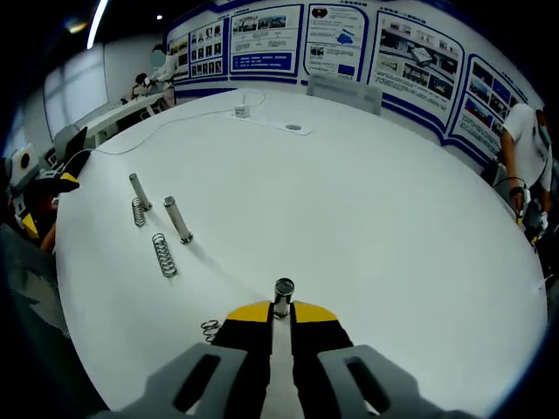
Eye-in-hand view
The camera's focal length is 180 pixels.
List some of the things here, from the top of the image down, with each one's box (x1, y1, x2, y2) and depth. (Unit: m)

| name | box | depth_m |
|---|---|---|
| grey chair | [307, 74, 383, 116] | 0.791 |
| white power adapter | [234, 94, 250, 119] | 0.450 |
| grey chair | [140, 98, 169, 120] | 1.692 |
| metal coil spring | [132, 197, 145, 227] | 0.204 |
| metal coil spring | [152, 233, 177, 278] | 0.156 |
| metal coil spring | [201, 319, 220, 343] | 0.124 |

